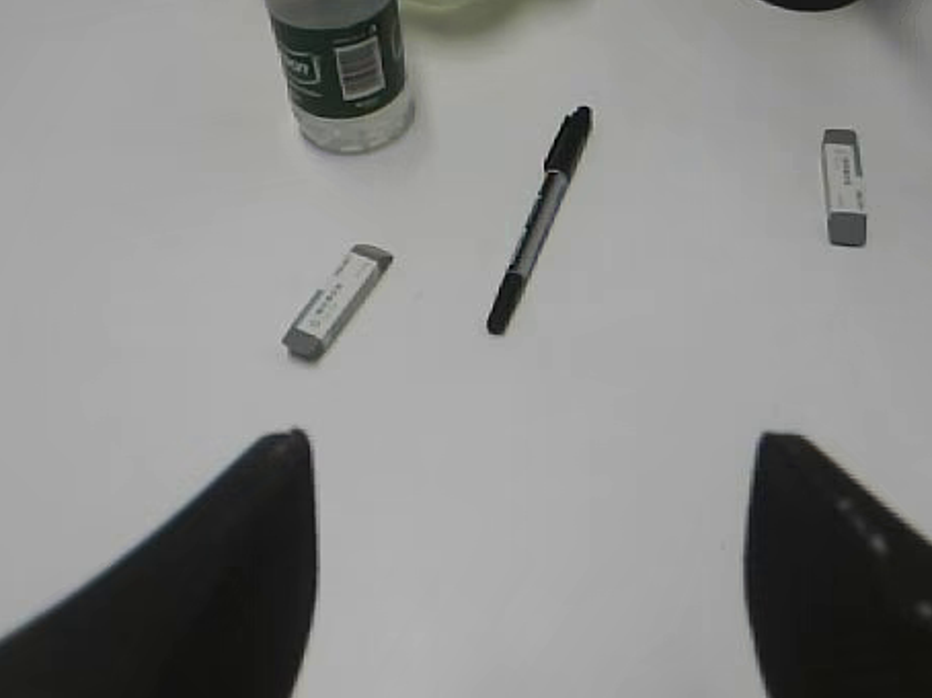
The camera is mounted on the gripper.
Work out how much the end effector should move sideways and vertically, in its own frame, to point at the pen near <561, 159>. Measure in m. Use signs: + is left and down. [-0.022, 0.066]
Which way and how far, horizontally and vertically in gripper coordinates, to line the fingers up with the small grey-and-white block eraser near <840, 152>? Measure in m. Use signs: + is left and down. [-0.152, 0.062]
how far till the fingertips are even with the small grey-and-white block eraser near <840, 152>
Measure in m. 0.355
